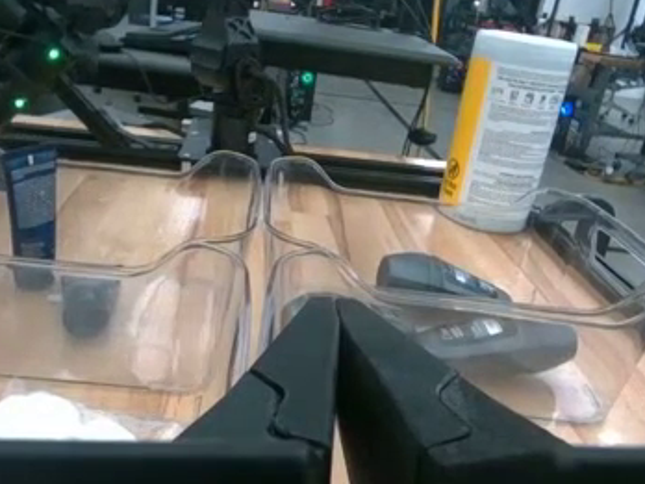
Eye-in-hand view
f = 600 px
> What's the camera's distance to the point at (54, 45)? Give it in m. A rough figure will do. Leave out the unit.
0.53
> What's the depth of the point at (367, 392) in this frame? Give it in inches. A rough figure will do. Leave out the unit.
3
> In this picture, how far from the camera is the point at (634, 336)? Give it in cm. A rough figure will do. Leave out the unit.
38
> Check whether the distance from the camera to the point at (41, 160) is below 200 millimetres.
No
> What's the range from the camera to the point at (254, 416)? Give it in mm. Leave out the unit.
64
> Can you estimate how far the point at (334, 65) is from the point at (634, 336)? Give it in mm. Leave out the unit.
827
